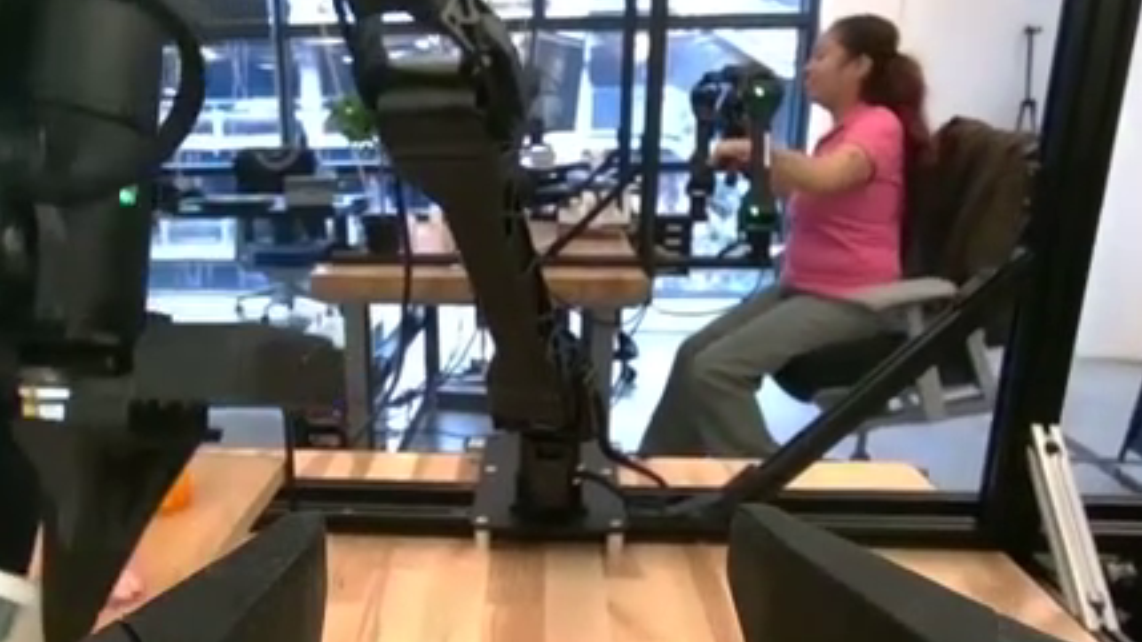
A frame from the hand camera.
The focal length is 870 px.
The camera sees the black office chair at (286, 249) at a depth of four hundred twenty-two centimetres.
